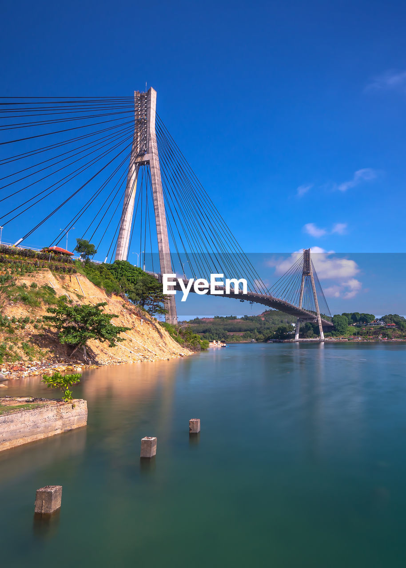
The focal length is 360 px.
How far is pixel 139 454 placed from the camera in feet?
27.1

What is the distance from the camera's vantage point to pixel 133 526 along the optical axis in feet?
17.6

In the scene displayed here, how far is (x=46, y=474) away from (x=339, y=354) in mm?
47727

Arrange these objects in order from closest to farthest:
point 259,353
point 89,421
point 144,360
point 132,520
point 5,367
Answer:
point 132,520, point 89,421, point 5,367, point 144,360, point 259,353

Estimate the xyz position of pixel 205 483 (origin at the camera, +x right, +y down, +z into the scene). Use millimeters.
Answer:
(56, 3839, 6840)

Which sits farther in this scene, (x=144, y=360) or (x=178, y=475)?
(x=144, y=360)

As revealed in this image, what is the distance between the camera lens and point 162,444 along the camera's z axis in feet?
29.5

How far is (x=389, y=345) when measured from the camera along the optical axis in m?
78.0

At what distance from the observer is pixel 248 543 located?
499 centimetres

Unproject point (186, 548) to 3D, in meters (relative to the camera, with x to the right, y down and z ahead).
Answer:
(-0.22, 3.64, 4.89)

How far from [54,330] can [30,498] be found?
18999mm

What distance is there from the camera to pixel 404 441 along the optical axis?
32.7 feet

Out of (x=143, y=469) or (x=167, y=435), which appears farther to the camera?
(x=167, y=435)

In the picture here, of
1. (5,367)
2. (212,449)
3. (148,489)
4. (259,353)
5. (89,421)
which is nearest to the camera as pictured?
(148,489)

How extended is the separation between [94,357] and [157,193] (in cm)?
2035

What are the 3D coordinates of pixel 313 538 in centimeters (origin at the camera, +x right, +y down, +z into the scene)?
(160, 367, 513)

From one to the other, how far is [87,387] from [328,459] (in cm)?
1161

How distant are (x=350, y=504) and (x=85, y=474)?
4.97 m

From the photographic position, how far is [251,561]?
15.2 ft

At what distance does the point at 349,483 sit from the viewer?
22.9ft

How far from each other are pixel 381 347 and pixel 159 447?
70.2m

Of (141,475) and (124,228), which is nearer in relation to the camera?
(141,475)

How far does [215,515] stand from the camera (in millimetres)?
5676
